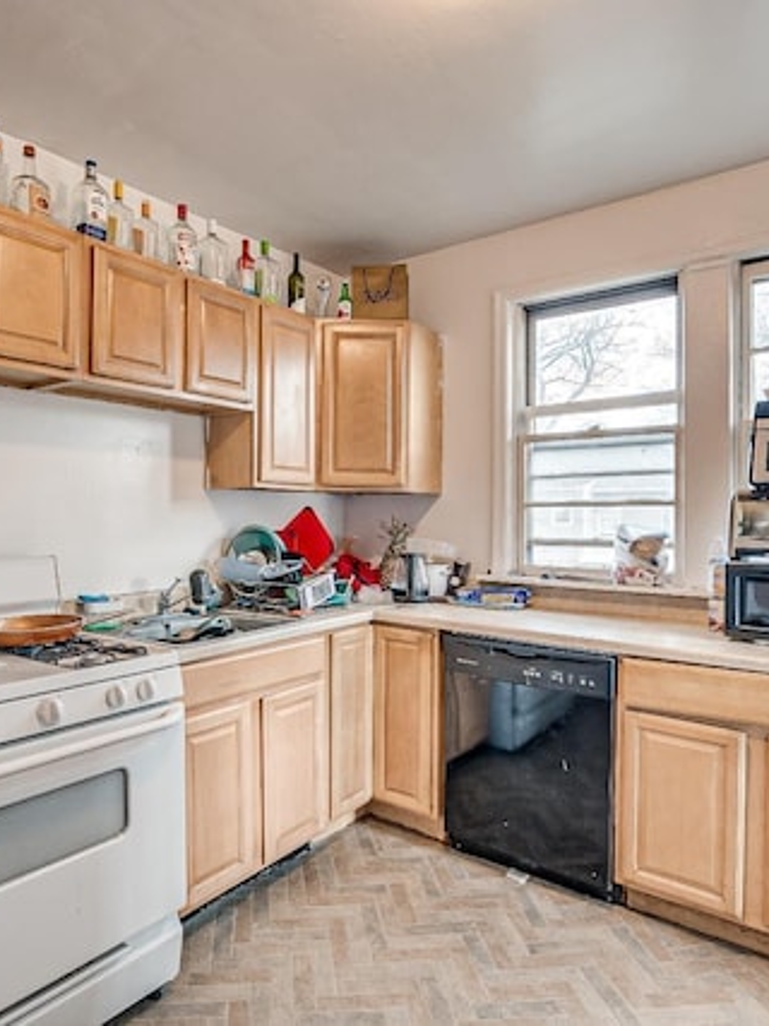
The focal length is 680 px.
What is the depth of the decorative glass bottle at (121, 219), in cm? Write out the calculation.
Edge pixels: (115, 179), (123, 248)
Actual size ≈ 24.8 cm
Apparent size = √((123 - 115)² + (248 - 179)²) = 69 px
Distance from the camera = focal length · actual size / apparent size = 680 · 24.8 / 69 = 244.4 cm
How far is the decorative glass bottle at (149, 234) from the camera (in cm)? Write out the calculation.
Edge pixels: (148, 199), (150, 258)
Actual size ≈ 21.7 cm
Apparent size = √((150 - 148)² + (258 - 199)²) = 59 px
Distance from the camera = focal length · actual size / apparent size = 680 · 21.7 / 59 = 250.1 cm
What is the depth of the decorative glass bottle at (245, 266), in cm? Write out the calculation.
Edge pixels: (244, 237), (247, 294)
Actual size ≈ 23.4 cm
Apparent size = √((247 - 244)² + (294 - 237)²) = 57 px
Distance from the camera = focal length · actual size / apparent size = 680 · 23.4 / 57 = 279.2 cm
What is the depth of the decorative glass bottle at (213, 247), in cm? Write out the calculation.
Edge pixels: (215, 219), (215, 282)
Actual size ≈ 25.5 cm
Apparent size = 282 - 219 = 63 px
Distance from the camera = focal length · actual size / apparent size = 680 · 25.5 / 63 = 275.2 cm
